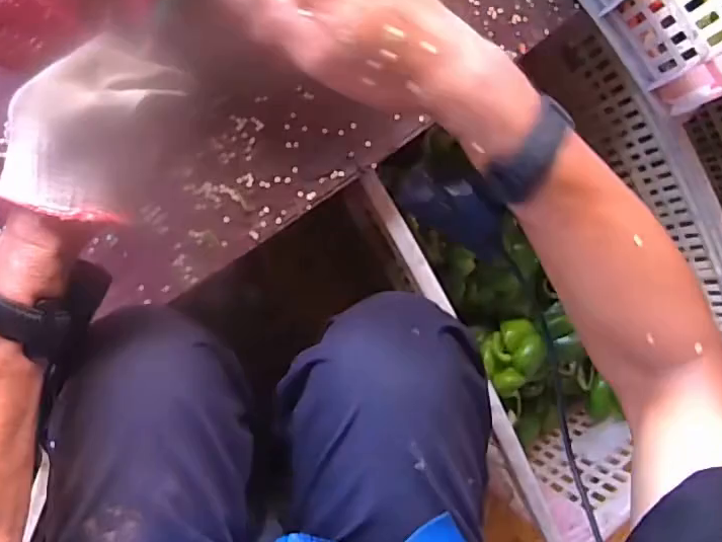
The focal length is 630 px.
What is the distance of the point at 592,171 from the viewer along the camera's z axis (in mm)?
322

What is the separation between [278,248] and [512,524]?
533 millimetres

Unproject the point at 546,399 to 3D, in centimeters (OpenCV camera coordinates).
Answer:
(26.1, 17.9, 82.0)

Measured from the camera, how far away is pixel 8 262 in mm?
304

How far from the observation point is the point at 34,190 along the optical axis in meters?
0.297

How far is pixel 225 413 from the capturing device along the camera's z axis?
16.10 inches

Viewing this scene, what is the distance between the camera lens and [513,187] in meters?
0.327

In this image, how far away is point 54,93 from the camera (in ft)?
0.950

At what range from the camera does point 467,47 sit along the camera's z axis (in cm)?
30.6

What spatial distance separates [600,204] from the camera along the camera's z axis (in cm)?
32.5

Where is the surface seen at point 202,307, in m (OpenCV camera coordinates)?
(-0.207, 0.049, 0.805)

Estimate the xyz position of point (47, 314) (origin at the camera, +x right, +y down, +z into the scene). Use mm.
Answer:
(-171, 28, 314)

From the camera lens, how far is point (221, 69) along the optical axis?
448 mm
